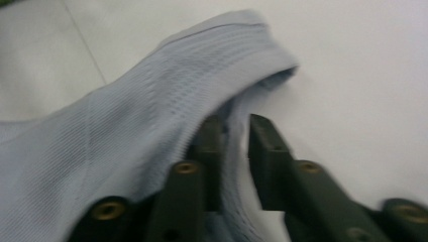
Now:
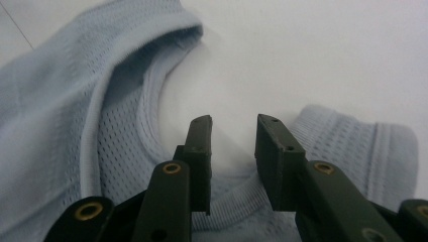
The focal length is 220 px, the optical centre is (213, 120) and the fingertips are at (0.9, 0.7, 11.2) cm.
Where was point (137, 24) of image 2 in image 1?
[233, 61]
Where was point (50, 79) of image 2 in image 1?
[126, 120]
